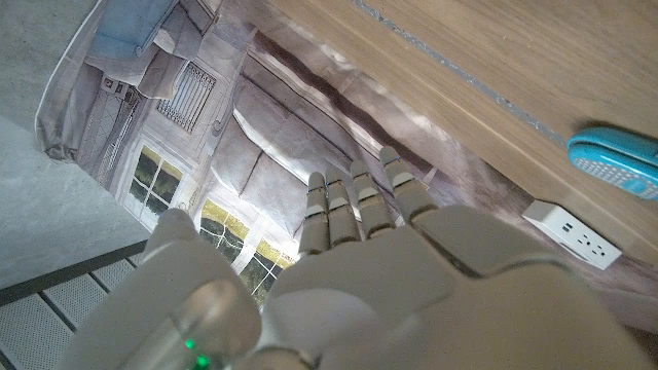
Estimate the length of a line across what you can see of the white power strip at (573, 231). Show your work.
Actual size ≈ 5.9 cm
Opposite edges: (563, 246), (581, 222)
Apparent size = √((581 − 563)² + (246 − 222)²) = 30 px
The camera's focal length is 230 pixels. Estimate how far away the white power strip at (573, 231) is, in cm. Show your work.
Depth = focal length × actual size / apparent size = 230 × 5.9 / 30 = 45.2 cm
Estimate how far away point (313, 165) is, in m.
0.596
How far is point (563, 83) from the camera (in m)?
0.213
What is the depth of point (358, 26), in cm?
39.8
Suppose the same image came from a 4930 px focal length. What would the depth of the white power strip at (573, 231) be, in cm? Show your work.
Depth = focal length × actual size / apparent size = 4930 × 5.9 / 30 = 969.6 cm
